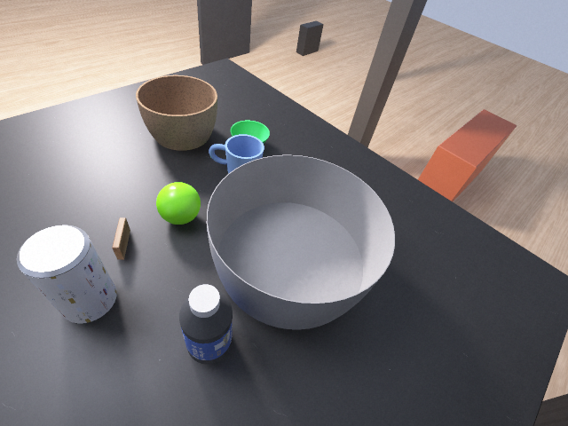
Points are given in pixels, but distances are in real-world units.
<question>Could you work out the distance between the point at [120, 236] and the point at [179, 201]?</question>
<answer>Roughly 9.6 cm.</answer>
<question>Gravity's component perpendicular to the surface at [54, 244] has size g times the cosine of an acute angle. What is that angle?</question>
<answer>Roughly 0 degrees.</answer>
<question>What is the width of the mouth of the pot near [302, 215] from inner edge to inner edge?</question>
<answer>Roughly 24.8 cm.</answer>
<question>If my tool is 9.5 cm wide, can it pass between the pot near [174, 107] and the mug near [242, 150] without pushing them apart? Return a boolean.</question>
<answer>False</answer>
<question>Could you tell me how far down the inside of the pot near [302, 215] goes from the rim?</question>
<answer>Roughly 9.8 cm.</answer>
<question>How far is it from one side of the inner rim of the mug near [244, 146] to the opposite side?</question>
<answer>Roughly 6.3 cm.</answer>
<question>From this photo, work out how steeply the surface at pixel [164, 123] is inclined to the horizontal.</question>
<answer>Roughly 87 degrees.</answer>
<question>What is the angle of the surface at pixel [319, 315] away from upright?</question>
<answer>Roughly 5 degrees.</answer>
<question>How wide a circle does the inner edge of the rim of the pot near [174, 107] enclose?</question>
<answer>Roughly 14.0 cm.</answer>
